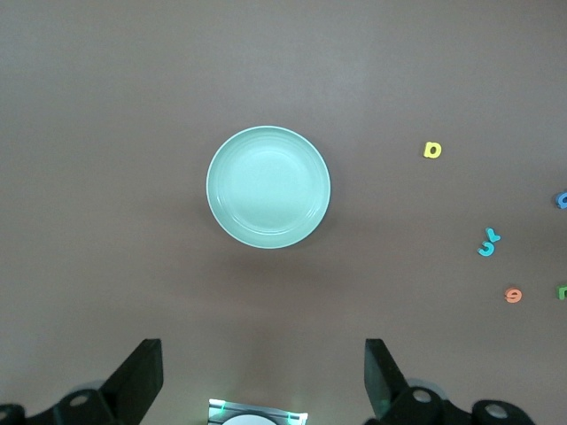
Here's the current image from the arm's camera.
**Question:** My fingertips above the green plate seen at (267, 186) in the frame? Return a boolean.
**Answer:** False

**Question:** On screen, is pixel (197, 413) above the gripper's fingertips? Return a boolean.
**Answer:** False

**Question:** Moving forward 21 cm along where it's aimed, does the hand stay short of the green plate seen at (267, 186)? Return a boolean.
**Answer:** True

